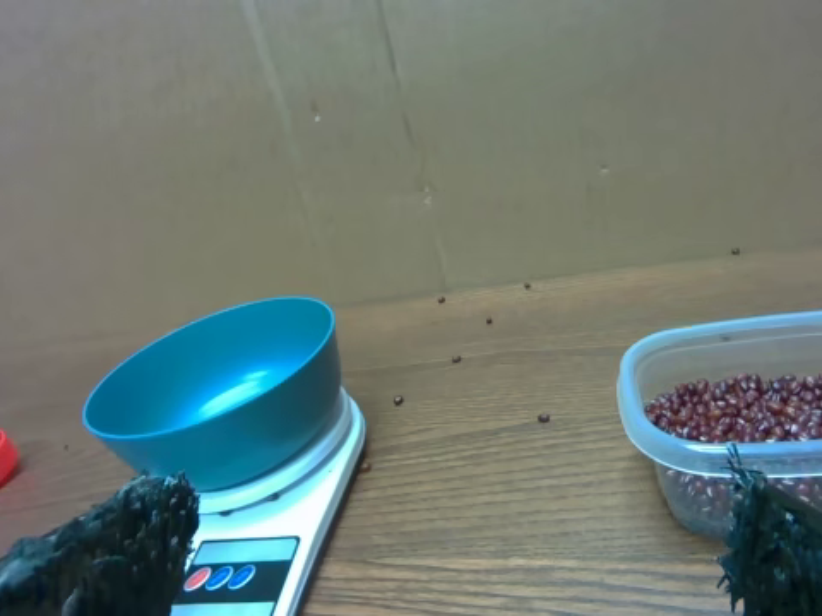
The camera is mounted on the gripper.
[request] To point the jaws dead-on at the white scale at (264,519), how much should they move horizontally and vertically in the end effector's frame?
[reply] 5.0 inches left, 7.5 inches down
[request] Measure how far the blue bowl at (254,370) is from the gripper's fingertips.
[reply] 15.8 inches
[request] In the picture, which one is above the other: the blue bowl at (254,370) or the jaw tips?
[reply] the blue bowl at (254,370)
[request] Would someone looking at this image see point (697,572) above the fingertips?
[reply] no
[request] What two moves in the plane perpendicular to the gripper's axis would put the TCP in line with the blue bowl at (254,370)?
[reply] 7.0 inches left, 6.6 inches down
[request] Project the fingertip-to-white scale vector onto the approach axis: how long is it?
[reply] 7.2 inches
